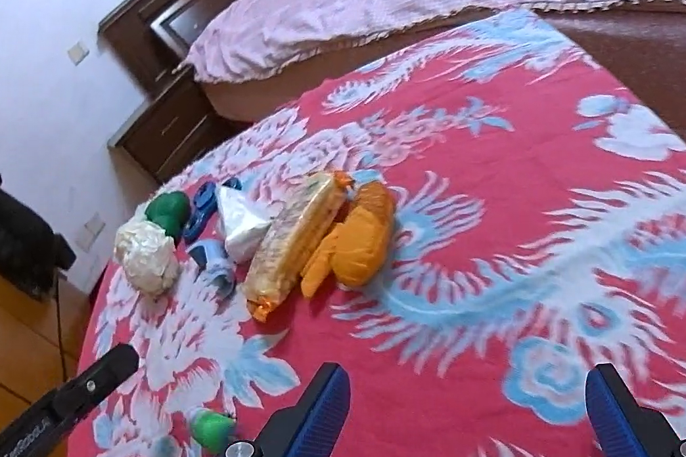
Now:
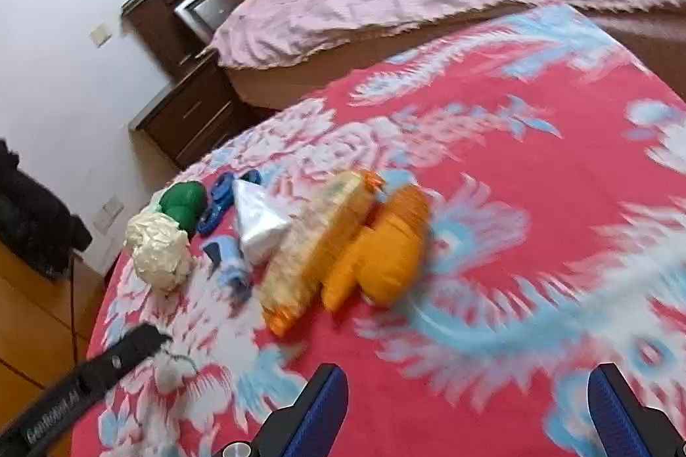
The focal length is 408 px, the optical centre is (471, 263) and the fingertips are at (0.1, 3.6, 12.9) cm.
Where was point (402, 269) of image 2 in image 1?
[371, 255]
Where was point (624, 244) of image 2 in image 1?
[571, 223]
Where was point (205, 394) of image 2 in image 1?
[196, 386]
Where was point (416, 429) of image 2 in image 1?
[388, 398]
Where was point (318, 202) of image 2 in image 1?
[294, 202]
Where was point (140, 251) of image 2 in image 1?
[130, 256]
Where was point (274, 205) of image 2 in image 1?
[254, 208]
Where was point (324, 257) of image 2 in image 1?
[301, 251]
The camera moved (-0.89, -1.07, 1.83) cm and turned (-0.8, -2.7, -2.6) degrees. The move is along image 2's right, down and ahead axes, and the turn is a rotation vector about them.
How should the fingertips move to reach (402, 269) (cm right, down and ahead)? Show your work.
Same point in image 1: (371, 255)
Lens distortion: small
With the camera's turn undone = (371, 255) rotated by (0.8, 2.7, 2.6) degrees = (392, 245)
Parallax in y = 245 − 269 = -24 px
Pixels from centre = 245 − 263 = -18 px
Depth = (focal length × move down − pixels from centre × move ahead) ÷ parallax = (408 × (-1.07) − (-18) × 1.83) ÷ (-24) = (-436.56 − (-32.94)) ÷ (-24) = -403.62 ÷ (-24) = 16.8 cm
Right of the camera = (x − centre x) × depth ÷ focal length = (402 − 471) × 16.8 ÷ 408 = -2.8 cm
Down from the camera = (y − centre y) × depth ÷ focal length = (269 − 263) × 16.8 ÷ 408 = 0.2 cm
Offset = (right, down, depth) − fingertips = (-2.8, 0.2, 16.8) − (0.1, 3.6, 12.9) = (-2.9, -3.4, 3.9) cm
Between the fingers? no
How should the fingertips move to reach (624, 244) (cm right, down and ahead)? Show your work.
Same point in image 1: (571, 223)
Lens distortion: too large to triangulate
Depth ≈ 16.4 cm
Right of the camera ≈ 6.5 cm
Down from the camera ≈ -0.8 cm
Offset = (right, down, depth) − fingertips = (6.5, -0.8, 16.4) − (0.1, 3.6, 12.9) = (6.4, -4.4, 3.5) cm
Between the fingers? no
